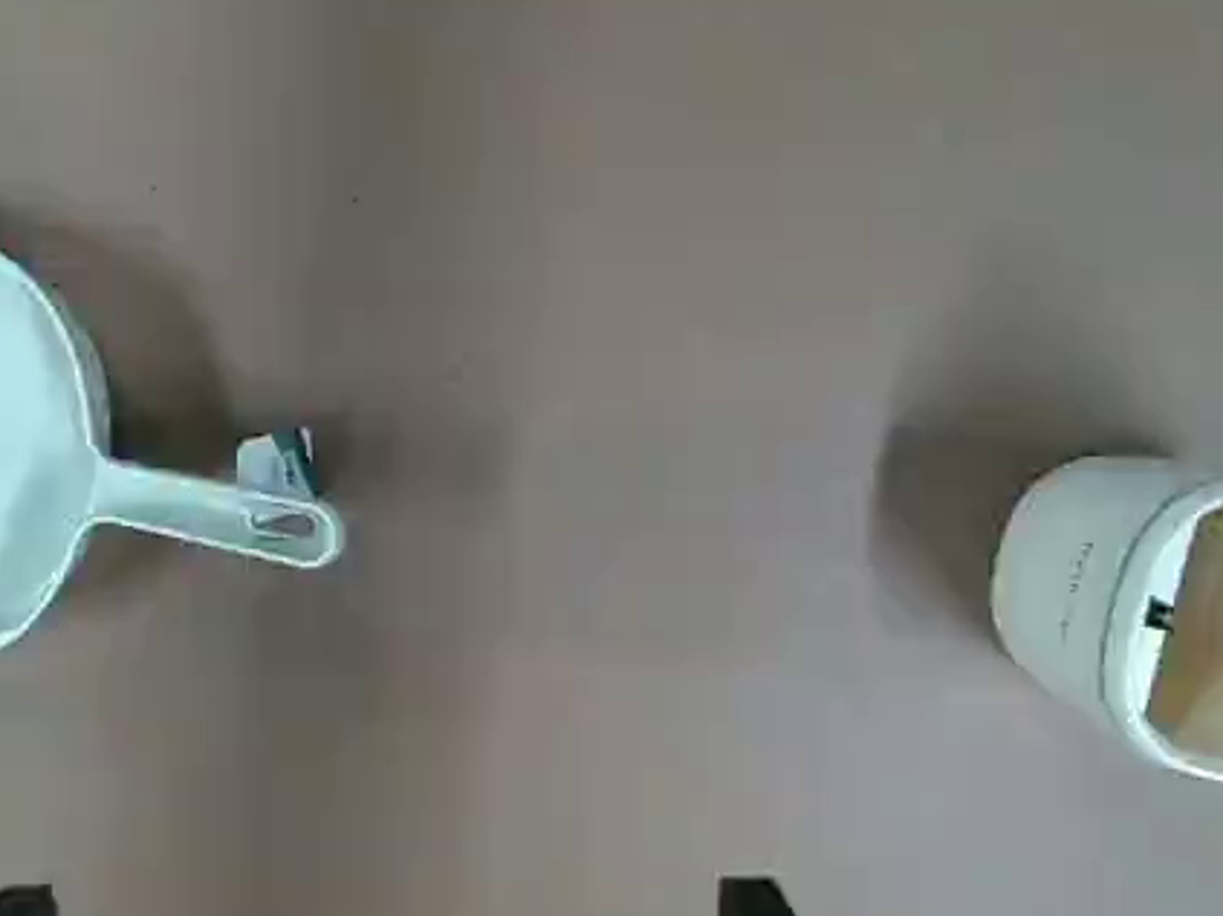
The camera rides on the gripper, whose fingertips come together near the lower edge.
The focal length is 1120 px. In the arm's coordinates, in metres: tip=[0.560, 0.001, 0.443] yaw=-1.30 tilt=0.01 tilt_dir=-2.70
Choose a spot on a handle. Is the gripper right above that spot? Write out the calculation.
Handle: pixel (209, 512)
Going straight down, the gripper lands at: (445, 496)
Error right in the image ≈ -0.107 m
Error up in the image ≈ 0.003 m
Image right, in the arm's axes = (cos(yaw), sin(yaw)) = (cos(-1.30), sin(-1.30)) = (0.267, -0.964)
Image up, in the arm's axes = (-sin(yaw), cos(yaw)) = (0.964, 0.267)
Move = error right × image right + error up × image up = -0.107 × (0.267, -0.964) + 0.003 × (0.964, 0.267) = (-0.026, 0.104) m
New position = tip + move = (0.560, 0.001) + (-0.026, 0.104) = (0.534, 0.105) m
Distance to move = √((-0.026)² + 0.104²) = 0.107 m
Lined up (within 0.02 m)? 0.107 ≥ 0.02, so no
